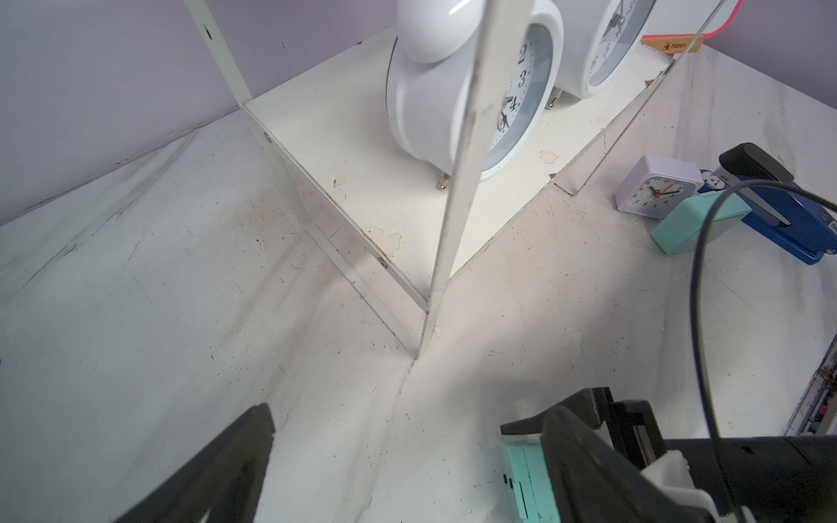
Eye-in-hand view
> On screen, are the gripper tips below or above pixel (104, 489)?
Above.
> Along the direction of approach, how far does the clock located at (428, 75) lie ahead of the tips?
3.2 inches.
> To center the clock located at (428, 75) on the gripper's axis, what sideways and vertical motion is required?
Right by 0.3 inches and up by 3.8 inches.
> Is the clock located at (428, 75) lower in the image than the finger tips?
No.
